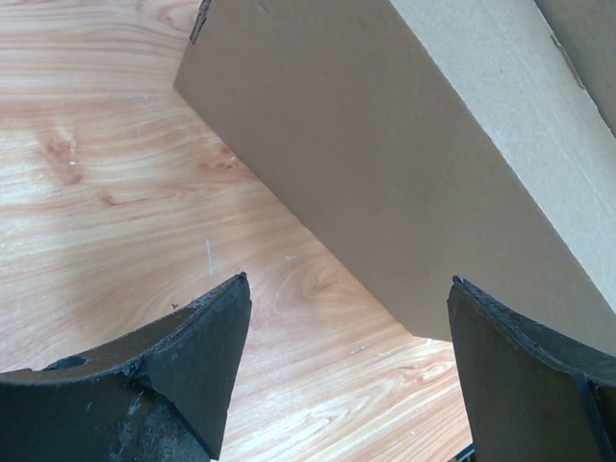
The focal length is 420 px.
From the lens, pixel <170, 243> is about 26 cm away.
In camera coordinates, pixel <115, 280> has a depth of 25 cm.
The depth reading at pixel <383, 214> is 23 cm.
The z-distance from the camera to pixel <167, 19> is 28 cm.
